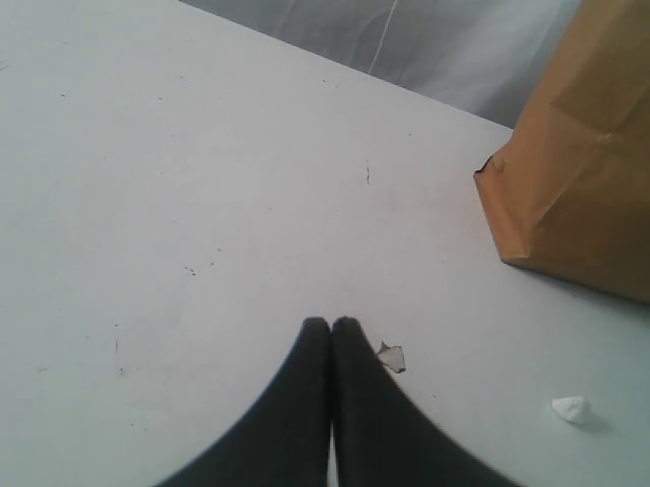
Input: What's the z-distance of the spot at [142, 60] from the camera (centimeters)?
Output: 49.5 cm
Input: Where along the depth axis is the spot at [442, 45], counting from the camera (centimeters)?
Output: 71.4 cm
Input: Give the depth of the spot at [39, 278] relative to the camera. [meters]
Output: 0.274 m
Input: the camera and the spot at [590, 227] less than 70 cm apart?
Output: Yes
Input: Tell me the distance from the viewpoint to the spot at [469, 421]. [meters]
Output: 0.304 m
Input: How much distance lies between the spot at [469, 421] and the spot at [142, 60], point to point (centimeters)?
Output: 43.0 cm
